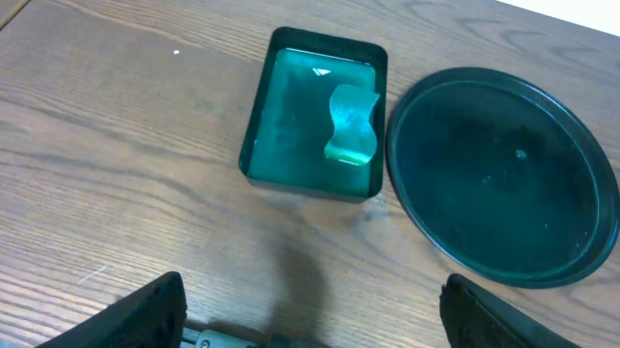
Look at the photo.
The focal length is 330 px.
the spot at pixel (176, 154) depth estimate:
17.7 inches
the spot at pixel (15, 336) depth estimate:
13.6 inches
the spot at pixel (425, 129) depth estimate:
19.9 inches
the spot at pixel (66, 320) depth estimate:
14.0 inches
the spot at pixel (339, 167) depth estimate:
18.3 inches
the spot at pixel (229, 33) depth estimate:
21.7 inches
